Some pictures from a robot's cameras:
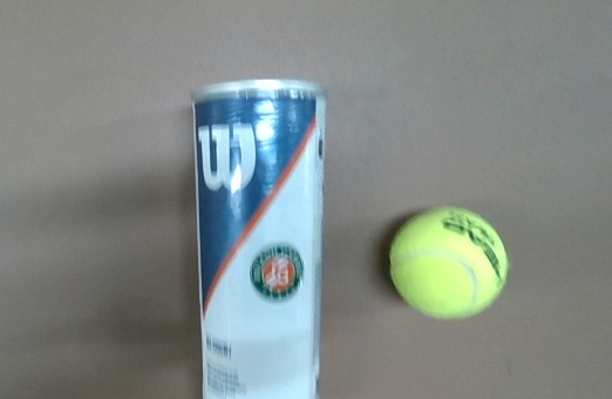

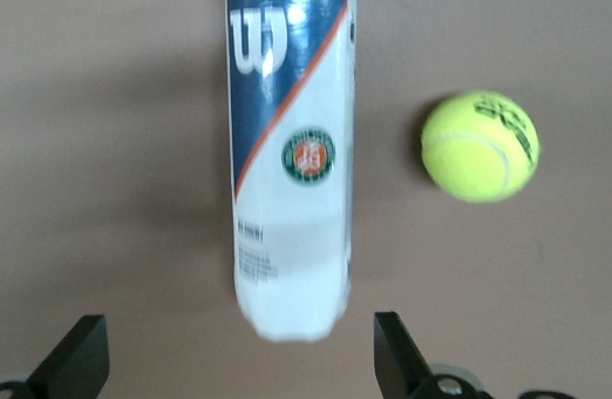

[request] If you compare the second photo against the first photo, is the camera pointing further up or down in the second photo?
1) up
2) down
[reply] 2
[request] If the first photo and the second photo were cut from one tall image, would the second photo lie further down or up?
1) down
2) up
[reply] 1
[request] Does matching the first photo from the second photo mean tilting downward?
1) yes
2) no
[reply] 2
